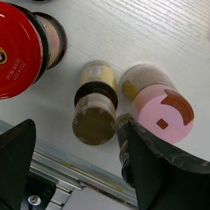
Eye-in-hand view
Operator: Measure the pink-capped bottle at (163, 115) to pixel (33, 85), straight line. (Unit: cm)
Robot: 17.6 centimeters.
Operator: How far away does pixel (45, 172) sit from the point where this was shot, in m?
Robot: 0.328 meters.
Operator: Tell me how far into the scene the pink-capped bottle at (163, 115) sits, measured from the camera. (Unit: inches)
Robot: 7.2 inches.
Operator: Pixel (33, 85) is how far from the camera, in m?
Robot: 0.280 meters.
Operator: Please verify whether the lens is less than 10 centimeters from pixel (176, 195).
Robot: Yes.
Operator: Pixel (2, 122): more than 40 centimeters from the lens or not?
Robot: No.
